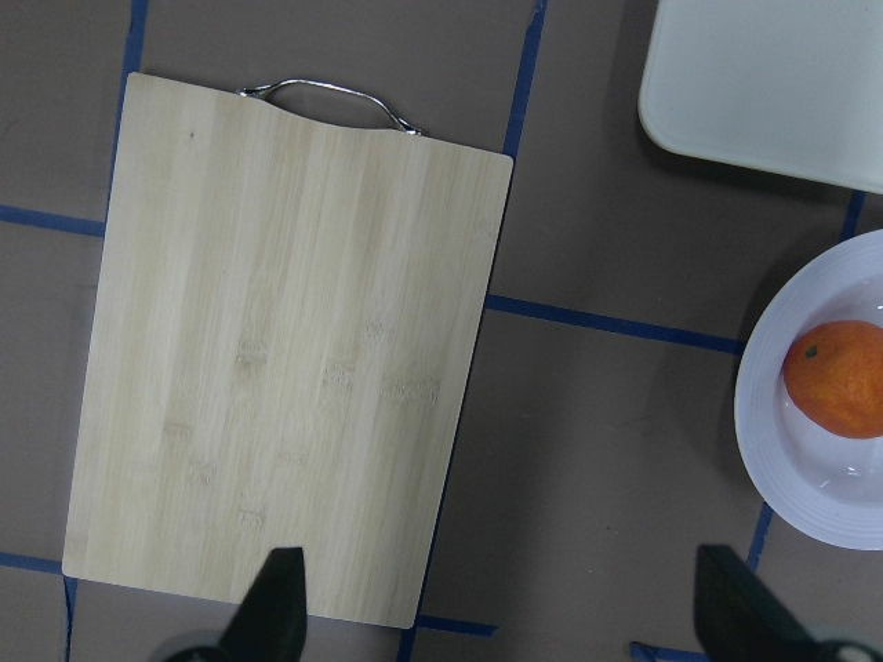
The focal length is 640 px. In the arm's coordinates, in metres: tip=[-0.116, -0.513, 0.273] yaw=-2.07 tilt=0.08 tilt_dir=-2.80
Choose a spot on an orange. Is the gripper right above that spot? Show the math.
Orange: pixel (832, 368)
Where the gripper would land: (440, 356)
Error right in the picture ≈ 0.240 m
Error up in the picture ≈ -0.004 m
Picture right, in the arm's axes = (cos(yaw), sin(yaw)) = (cos(-2.07), sin(-2.07)) = (-0.479, -0.878)
Picture up, in the arm's axes = (-sin(yaw), cos(yaw)) = (0.878, -0.479)
Move = error right * picture right + error up * picture up = 0.240 * (-0.479, -0.878) + (-0.004) * (0.878, -0.479) = (-0.118, -0.209) m
New position = tip + move = (-0.116, -0.513) + (-0.118, -0.209) = (-0.234, -0.722) m
Length of the move = sqrt((-0.118)^2 + (-0.209)^2) = 0.240 m
Lined up (within 0.02 m)? 0.240 >= 0.02, so no
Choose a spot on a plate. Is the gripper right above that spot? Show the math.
Plate: pixel (820, 479)
Where the gripper would land: (440, 356)
Error right in the picture ≈ 0.263 m
Error up in the picture ≈ -0.091 m
Picture right, in the arm's axes = (cos(yaw), sin(yaw)) = (cos(-2.07), sin(-2.07)) = (-0.479, -0.878)
Picture up, in the arm's axes = (-sin(yaw), cos(yaw)) = (0.878, -0.479)
Move = error right * picture right + error up * picture up = 0.263 * (-0.479, -0.878) + (-0.091) * (0.878, -0.479) = (-0.206, -0.187) m
New position = tip + move = (-0.116, -0.513) + (-0.206, -0.187) = (-0.322, -0.700) m
Length of the move = sqrt((-0.206)^2 + (-0.187)^2) = 0.278 m
Lined up (within 0.02 m)? 0.278 >= 0.02, so no
